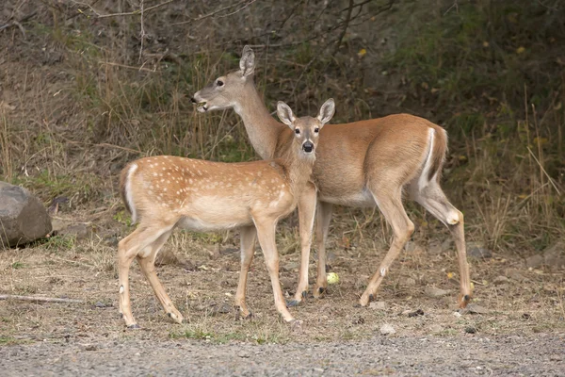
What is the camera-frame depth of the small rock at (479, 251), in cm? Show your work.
Edge pixels: (467, 253), (491, 253)
True size parallel to the image plane ≈ 25.5 cm
Apparent size = 491 - 467 = 24 px
Focal length ≈ 1950 px
Depth = focal length * true size / apparent size = 1950 * 25.5 / 24 = 2071.9 cm
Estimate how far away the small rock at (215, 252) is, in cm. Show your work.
Edge pixels: (215, 242), (215, 259)
True size parallel to the image plane ≈ 16.5 cm
Apparent size = 259 - 242 = 17 px
Depth = focal length * true size / apparent size = 1950 * 16.5 / 17 = 1892.6 cm
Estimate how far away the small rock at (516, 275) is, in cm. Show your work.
Edge pixels: (504, 271), (528, 278)
True size parallel to the image plane ≈ 24.3 cm
Apparent size = sqrt((528 - 504)^2 + (278 - 271)^2) = 25 px
Depth = focal length * true size / apparent size = 1950 * 24.3 / 25 = 1895.4 cm
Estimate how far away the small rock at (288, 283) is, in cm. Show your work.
Edge pixels: (280, 282), (297, 282)
True size parallel to the image plane ≈ 15.4 cm
Apparent size = 297 - 280 = 17 px
Depth = focal length * true size / apparent size = 1950 * 15.4 / 17 = 1766.5 cm
